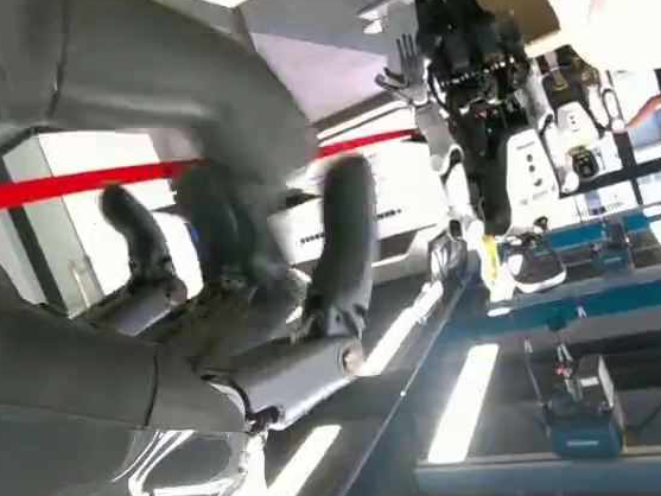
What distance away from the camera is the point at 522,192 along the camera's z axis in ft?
6.567

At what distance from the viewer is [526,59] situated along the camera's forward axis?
2.103 m

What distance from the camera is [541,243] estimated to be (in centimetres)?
220.8

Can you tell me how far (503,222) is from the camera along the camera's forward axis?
2.004m

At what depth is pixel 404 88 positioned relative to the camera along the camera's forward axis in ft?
6.470

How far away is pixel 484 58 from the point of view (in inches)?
79.64

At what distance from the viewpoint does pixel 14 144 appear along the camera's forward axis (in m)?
3.156

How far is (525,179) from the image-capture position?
78.89 inches

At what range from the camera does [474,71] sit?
200.8cm
